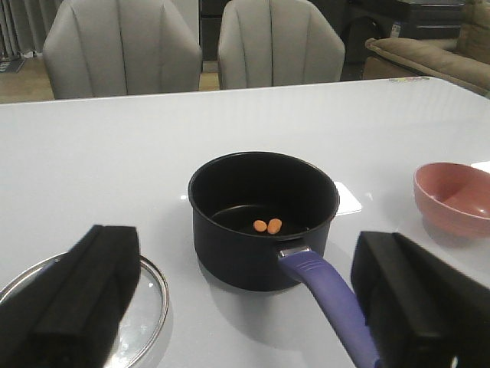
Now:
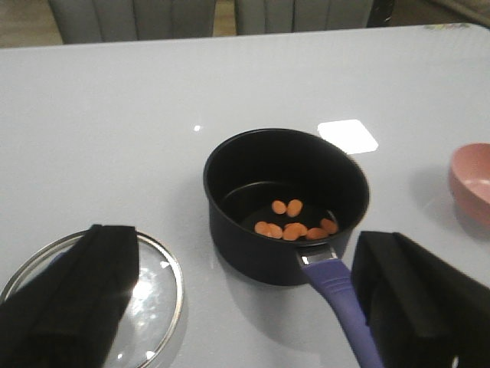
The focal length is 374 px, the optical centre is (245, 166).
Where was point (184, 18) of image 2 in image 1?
[171, 80]
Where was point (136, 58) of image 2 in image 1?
[127, 109]
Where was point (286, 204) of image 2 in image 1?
[267, 223]
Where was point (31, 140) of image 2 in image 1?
[25, 177]
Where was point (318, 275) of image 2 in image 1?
[293, 262]
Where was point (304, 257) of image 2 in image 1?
[281, 251]
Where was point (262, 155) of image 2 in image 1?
[243, 177]
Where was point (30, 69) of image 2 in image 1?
[26, 119]
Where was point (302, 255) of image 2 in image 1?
[279, 250]
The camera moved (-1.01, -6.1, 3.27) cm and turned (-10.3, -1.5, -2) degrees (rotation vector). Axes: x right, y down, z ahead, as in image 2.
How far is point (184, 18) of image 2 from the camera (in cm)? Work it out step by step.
In image 1: (171, 80)
Lens distortion: small
With the camera's turn undone = (171, 80) rotated by (10.3, 1.5, 2) degrees = (181, 3)
Shift in y = 3 - 18 = -15 px
Pixels from centre = 3 - 166 = -163 px
Depth = (focal length * move down - pixels from centre * move ahead) / shift = (374 * (-6.1) - (-163) * 3.27) / (-15) = (-2281.4 - (-533.01)) / (-15) = -1748.39 / (-15) = 116.6 cm
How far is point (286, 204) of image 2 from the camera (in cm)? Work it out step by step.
In image 1: (267, 223)
Lens distortion: small
With the camera's turn undone = (267, 223) rotated by (10.3, 1.5, 2) degrees = (276, 156)
Shift in y = 156 - 204 = -48 px
Pixels from centre = 156 - 166 = -10 px
Depth = (focal length * move down - pixels from centre * move ahead) / shift = (374 * (-6.1) - (-10) * 3.27) / (-48) = (-2281.4 - (-32.7)) / (-48) = -2248.7 / (-48) = 46.8 cm
